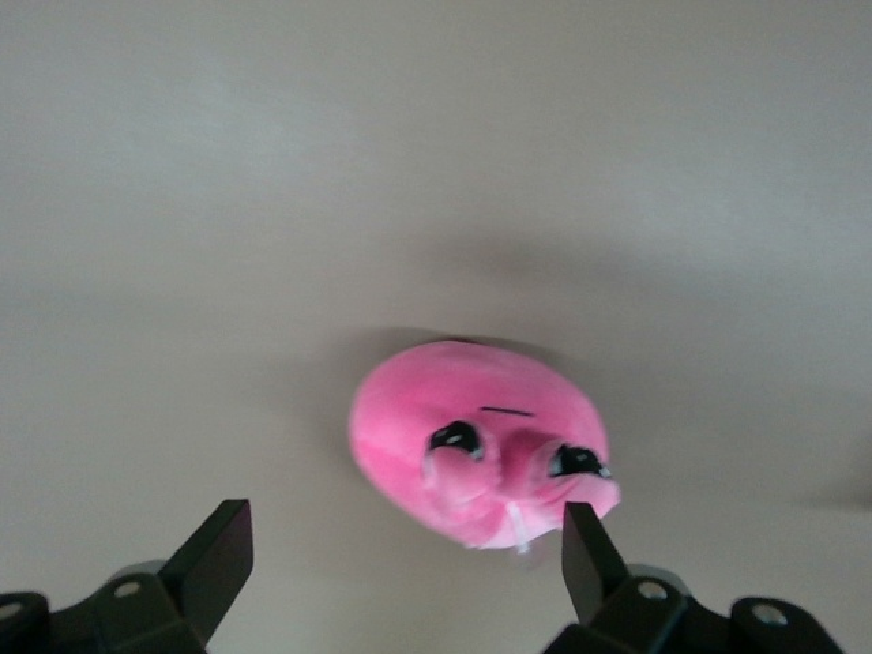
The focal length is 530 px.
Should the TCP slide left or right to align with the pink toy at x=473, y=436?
Right
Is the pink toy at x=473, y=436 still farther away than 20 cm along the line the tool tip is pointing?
Nope
